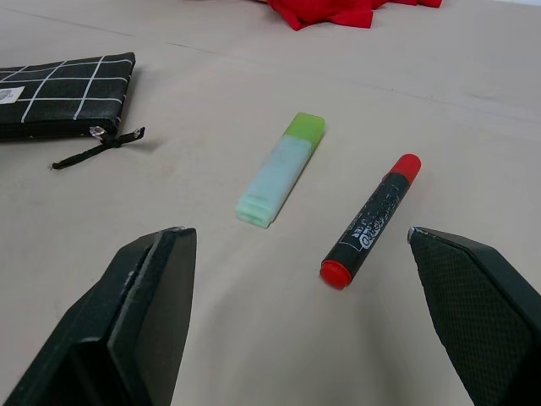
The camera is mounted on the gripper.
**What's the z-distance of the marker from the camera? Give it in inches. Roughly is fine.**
About 7 inches.

